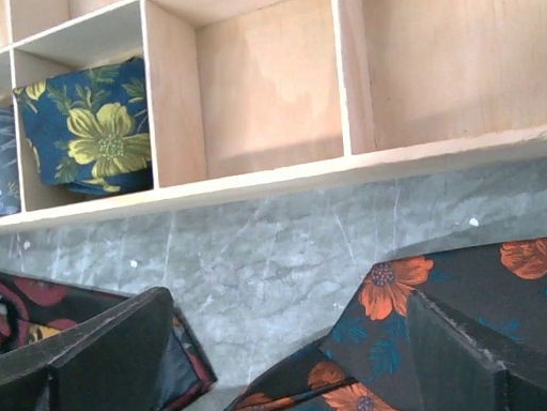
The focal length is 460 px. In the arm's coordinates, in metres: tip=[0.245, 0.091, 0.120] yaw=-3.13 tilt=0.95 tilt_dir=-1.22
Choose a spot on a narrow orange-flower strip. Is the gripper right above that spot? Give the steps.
Narrow orange-flower strip: pixel (393, 278)
Where the gripper would land: (375, 278)
Error right in the picture: about 0.010 m
Error up in the picture: about 0.000 m
Picture right, in the arm's axes = (cos(yaw), sin(yaw)) = (cos(-3.13), sin(-3.13)) = (-1.000, -0.012)
Picture up, in the arm's axes = (-sin(yaw), cos(yaw)) = (0.012, -1.000)
Move = error right * picture right + error up * picture up = 0.010 * (-1.000, -0.012) + 0.000 * (0.012, -1.000) = (-0.010, 0.000) m
Goal = tip + move = (0.245, 0.091) + (-0.010, 0.000) = (0.235, 0.091) m
Distance to move = sqrt((-0.010)^2 + 0.000^2) = 0.010 m
Lined up (within 0.02 m)? 0.010 < 0.02, so yes
